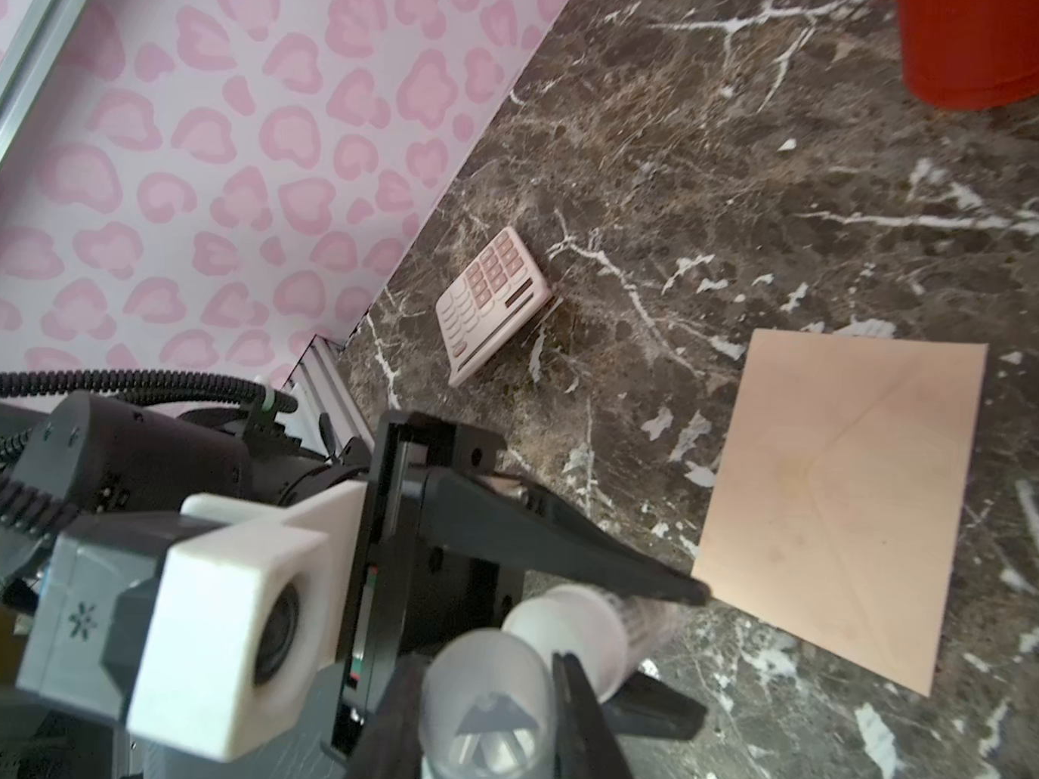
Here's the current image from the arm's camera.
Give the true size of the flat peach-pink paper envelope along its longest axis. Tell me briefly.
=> 6.3 in or so.
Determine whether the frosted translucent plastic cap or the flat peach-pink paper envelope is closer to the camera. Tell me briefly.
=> I'd say the frosted translucent plastic cap.
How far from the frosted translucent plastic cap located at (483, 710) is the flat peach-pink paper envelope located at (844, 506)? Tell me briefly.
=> They're about 10.8 in apart.
